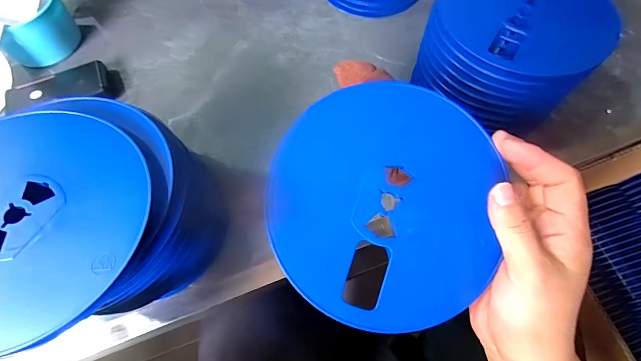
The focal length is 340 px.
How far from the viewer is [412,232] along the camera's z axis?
9.49 inches

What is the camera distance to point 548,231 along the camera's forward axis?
213 mm

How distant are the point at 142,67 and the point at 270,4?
23.4cm

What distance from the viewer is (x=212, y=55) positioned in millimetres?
527

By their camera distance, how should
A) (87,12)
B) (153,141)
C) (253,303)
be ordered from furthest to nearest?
(87,12) > (253,303) > (153,141)

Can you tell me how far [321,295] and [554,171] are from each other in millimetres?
169

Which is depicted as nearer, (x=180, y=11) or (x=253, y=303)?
(x=253, y=303)

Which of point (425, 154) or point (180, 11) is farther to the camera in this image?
point (180, 11)

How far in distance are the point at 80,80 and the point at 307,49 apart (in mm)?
331

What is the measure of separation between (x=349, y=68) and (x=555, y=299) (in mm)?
244

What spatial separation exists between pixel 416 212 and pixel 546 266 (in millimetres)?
82

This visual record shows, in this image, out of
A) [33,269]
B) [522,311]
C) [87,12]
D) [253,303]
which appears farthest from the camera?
[87,12]

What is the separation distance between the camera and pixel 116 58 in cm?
52.3

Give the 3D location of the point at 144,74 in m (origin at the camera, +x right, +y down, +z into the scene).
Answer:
(-0.265, -0.158, 0.510)

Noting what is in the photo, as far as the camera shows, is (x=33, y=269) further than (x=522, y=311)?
Yes

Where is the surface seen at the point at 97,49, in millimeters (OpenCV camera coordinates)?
(-347, -204, 530)

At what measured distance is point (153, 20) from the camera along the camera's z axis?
1.874 ft

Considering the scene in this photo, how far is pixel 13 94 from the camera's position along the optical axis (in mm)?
468

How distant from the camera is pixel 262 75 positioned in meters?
0.502

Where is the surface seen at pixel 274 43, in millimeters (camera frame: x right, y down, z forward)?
(-72, -214, 532)

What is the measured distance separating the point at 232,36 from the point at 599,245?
2.684ft

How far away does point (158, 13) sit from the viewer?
57.7cm

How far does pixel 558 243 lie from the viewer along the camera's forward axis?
0.206 metres
